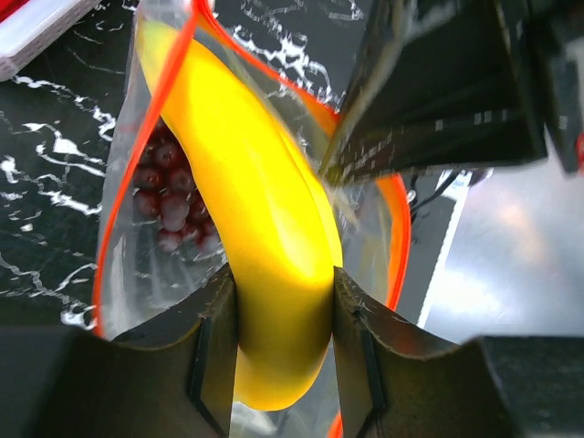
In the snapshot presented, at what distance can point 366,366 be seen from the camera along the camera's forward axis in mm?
69

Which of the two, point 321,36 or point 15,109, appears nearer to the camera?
point 15,109

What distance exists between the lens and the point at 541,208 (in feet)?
1.570

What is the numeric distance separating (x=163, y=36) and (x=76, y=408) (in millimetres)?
119

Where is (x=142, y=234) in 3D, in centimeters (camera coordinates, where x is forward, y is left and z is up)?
(33.4, 14.2, -1.2)

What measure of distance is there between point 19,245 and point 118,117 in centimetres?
14.5

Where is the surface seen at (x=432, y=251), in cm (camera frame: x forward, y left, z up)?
(43.1, -17.0, -3.5)

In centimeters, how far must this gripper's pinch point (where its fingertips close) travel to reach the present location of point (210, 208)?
4.6

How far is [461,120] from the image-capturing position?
110mm

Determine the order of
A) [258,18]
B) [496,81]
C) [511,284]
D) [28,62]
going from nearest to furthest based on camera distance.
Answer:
[496,81], [28,62], [258,18], [511,284]

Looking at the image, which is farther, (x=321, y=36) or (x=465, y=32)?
(x=321, y=36)

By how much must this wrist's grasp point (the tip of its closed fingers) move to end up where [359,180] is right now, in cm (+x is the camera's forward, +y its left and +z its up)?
(0.1, -3.0, 3.7)

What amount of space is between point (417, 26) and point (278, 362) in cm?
10.6

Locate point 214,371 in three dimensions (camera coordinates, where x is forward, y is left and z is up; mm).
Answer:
(85, 19, -36)

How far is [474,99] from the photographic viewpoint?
0.102 m

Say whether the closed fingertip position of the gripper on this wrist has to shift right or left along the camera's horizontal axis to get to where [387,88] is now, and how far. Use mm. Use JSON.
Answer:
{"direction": "right", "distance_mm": 29}

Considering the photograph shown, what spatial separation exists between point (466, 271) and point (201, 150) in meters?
0.424

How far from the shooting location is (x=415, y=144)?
0.126m

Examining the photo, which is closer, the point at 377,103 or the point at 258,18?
the point at 377,103

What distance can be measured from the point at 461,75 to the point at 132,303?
337 millimetres

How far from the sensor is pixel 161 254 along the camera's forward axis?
34.3cm

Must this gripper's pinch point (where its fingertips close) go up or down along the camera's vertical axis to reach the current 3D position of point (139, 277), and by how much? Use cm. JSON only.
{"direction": "down", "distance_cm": 3.4}

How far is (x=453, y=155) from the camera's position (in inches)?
4.92

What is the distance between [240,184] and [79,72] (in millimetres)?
303

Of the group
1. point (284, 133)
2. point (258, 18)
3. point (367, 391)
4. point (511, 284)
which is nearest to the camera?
point (367, 391)

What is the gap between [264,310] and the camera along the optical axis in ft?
0.377

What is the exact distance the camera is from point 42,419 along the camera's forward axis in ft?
0.106
